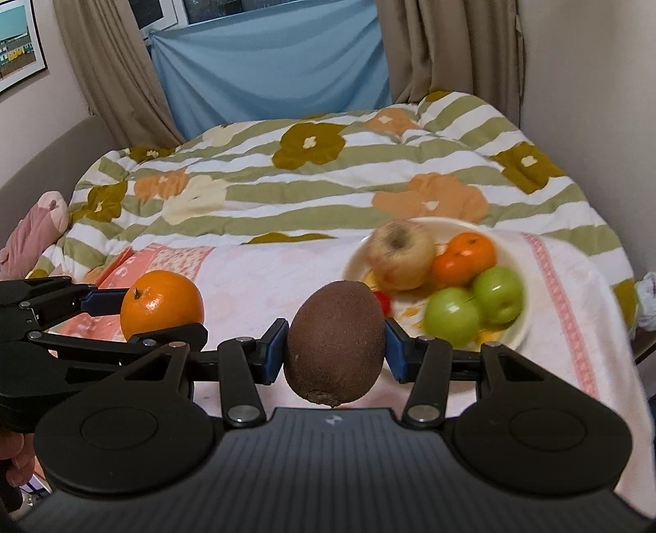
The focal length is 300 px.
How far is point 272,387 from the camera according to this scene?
266 millimetres

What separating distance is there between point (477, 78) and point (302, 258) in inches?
49.54

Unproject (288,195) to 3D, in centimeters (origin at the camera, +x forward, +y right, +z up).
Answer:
(82.4, -12.0, 15.3)

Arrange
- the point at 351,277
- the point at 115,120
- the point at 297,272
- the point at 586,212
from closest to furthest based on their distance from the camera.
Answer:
the point at 351,277 < the point at 297,272 < the point at 586,212 < the point at 115,120

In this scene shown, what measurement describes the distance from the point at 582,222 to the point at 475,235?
46.0cm

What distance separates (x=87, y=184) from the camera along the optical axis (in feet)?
3.25

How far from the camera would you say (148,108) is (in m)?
1.21

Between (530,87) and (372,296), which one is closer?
(372,296)

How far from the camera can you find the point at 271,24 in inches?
44.31

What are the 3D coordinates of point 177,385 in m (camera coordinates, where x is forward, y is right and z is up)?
(0.065, -0.039, -0.034)

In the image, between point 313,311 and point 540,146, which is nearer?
point 313,311

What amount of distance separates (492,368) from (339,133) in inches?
37.17

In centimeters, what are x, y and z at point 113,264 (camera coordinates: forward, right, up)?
(41.7, -36.6, -2.1)

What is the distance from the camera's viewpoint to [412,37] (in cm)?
92.5

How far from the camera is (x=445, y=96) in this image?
39.33 inches

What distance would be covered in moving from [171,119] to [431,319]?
163.5 centimetres

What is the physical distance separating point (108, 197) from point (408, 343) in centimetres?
124.1

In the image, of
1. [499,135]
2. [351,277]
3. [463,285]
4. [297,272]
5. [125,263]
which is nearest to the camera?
[463,285]

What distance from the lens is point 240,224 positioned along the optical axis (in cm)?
80.0

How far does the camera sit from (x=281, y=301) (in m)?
0.34

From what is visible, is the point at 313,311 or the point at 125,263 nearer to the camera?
the point at 313,311

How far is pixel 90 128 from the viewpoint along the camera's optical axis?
1.12 m

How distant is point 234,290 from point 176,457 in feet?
1.12
